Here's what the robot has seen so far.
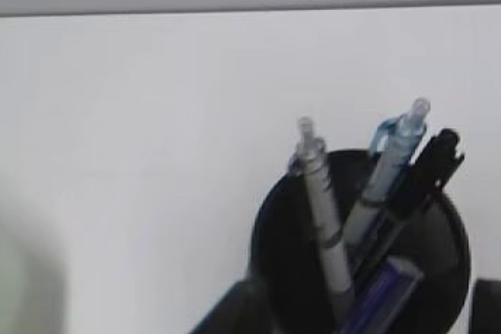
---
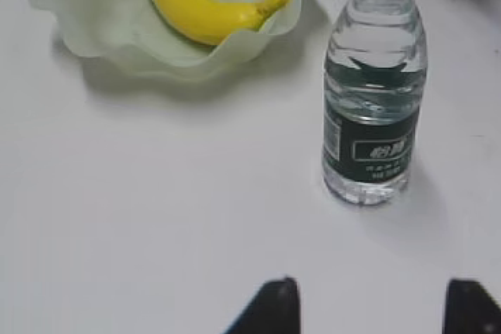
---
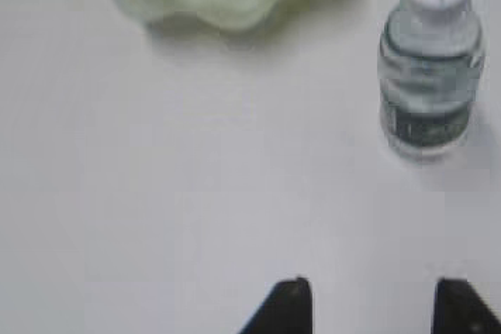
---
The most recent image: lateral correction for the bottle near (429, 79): right
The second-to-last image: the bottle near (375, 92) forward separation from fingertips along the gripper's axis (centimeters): 26
